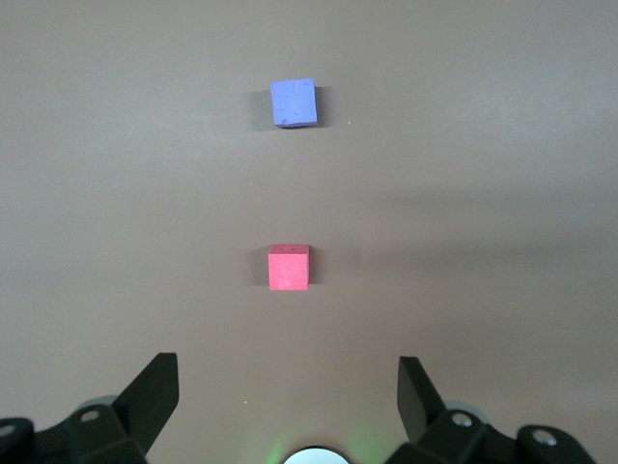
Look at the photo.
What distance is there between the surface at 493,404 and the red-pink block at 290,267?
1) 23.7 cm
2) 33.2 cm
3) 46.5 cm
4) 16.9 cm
3
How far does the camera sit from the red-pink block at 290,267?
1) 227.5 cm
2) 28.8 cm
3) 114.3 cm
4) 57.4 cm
4
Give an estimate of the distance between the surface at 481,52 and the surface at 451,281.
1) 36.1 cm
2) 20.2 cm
1
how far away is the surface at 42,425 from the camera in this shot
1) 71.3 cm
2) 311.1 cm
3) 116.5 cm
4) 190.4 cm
1
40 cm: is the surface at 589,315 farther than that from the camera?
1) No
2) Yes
2
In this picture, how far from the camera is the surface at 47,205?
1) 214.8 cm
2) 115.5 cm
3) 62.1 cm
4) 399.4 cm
3
